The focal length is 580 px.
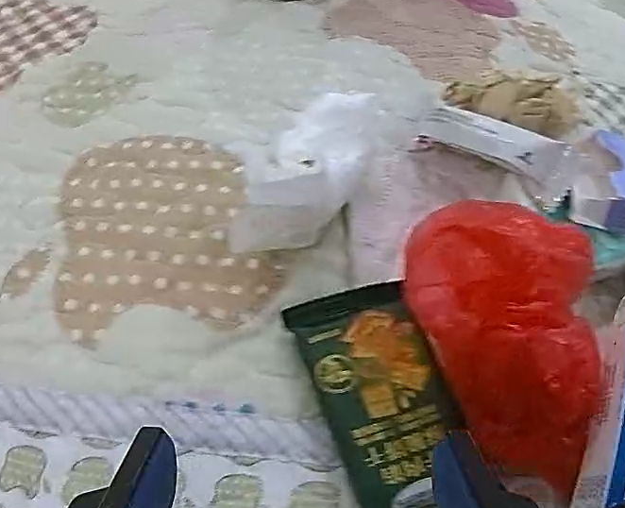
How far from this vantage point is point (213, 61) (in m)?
0.318

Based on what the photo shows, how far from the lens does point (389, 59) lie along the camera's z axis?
330 mm

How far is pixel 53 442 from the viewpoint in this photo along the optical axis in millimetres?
185

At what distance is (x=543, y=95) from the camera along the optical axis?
0.872 ft

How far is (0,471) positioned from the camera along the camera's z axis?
0.579ft

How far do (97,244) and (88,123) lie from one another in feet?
0.268

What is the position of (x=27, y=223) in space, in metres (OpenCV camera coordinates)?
(-0.129, -0.016, 0.242)

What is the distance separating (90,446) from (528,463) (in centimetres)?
15.2

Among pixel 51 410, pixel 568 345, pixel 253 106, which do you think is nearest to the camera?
pixel 568 345

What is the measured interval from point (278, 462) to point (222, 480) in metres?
0.020

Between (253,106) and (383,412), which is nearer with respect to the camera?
(383,412)

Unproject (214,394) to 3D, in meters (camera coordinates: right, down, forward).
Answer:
(-0.035, 0.050, 0.202)

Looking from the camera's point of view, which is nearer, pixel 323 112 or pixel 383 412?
pixel 383 412

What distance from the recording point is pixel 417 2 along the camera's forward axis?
37.6 centimetres

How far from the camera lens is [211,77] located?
308 millimetres

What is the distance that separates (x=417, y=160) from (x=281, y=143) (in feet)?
0.232

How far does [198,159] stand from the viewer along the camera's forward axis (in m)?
0.270

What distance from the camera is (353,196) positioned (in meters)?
0.262

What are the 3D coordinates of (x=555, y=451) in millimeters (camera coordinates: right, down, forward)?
(82, 65, 175)

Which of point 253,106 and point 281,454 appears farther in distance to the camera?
point 253,106

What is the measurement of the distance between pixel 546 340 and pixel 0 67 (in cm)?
33.3

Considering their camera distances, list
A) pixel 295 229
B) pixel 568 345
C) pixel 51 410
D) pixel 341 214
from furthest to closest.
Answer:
pixel 341 214, pixel 295 229, pixel 51 410, pixel 568 345

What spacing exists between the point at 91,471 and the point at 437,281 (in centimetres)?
13.4
